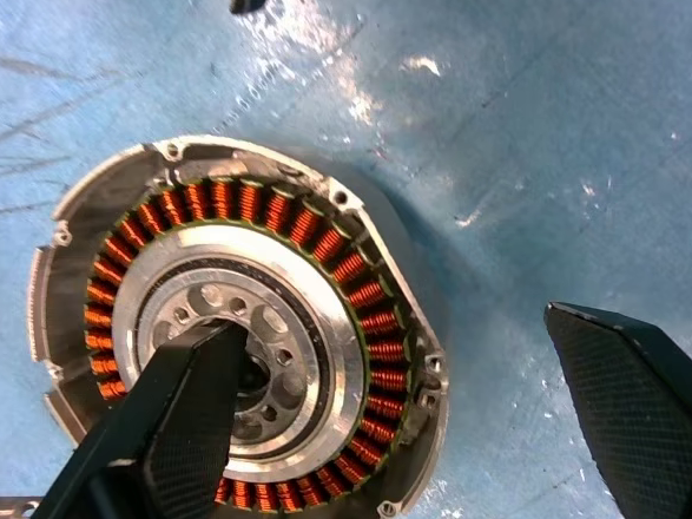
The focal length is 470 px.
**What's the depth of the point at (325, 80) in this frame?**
0.118 meters.

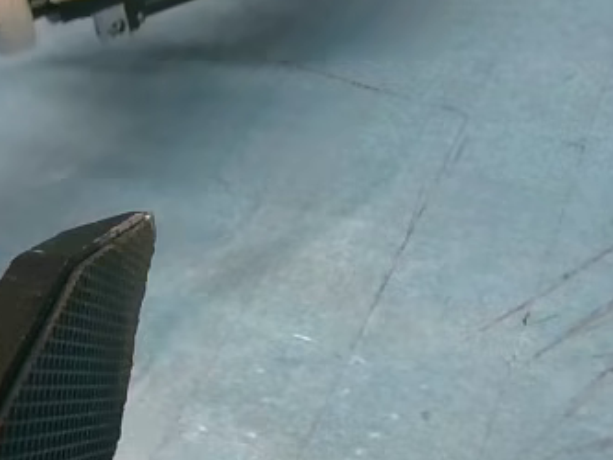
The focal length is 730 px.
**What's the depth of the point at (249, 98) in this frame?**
0.258 meters.

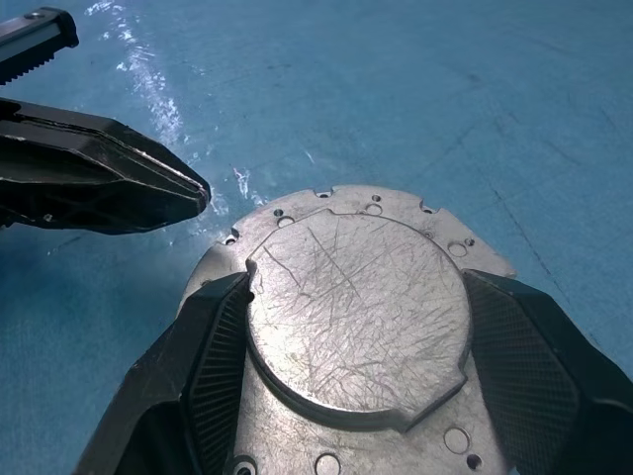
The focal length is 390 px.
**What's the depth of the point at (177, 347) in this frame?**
0.070 meters.

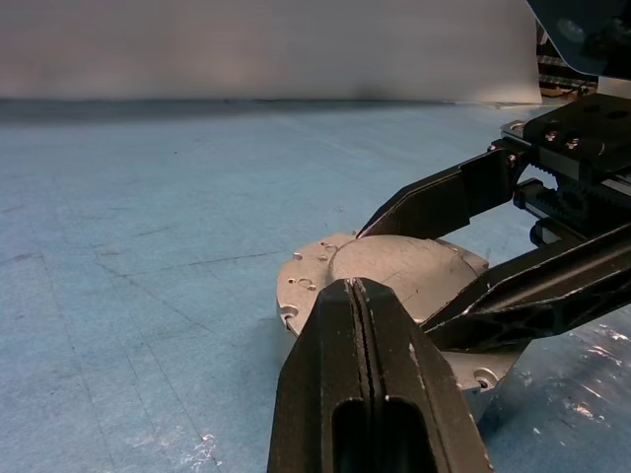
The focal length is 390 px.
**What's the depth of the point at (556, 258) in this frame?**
0.108 meters.

